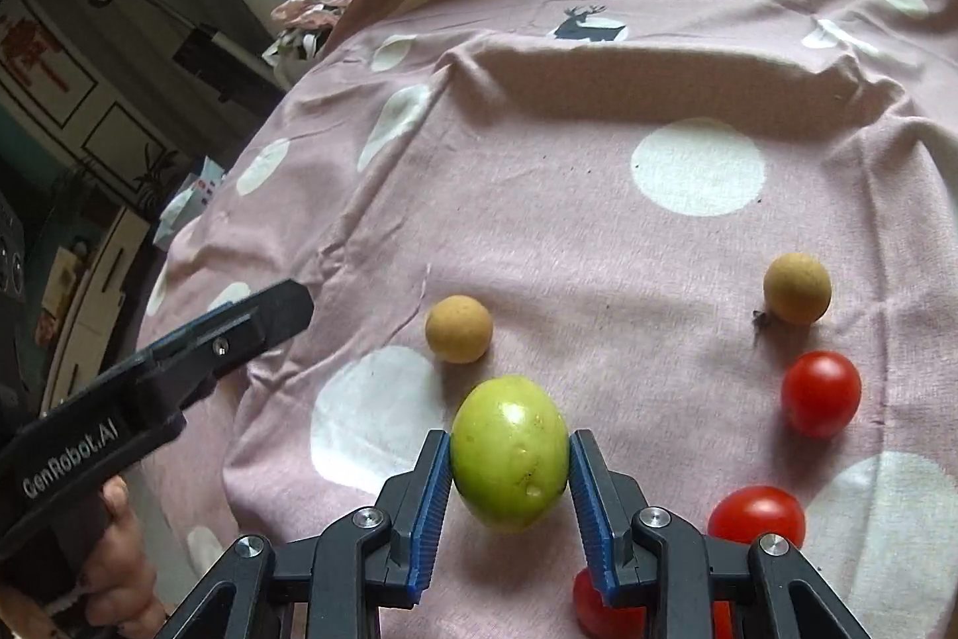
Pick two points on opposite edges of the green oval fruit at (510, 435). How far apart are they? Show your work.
Physical size ≈ 4.6 cm
Edge pixels: (510, 375), (510, 531)
Size in the image = 531 - 375 = 156 px
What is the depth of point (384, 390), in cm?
17.2
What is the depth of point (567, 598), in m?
0.111
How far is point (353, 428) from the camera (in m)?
0.169
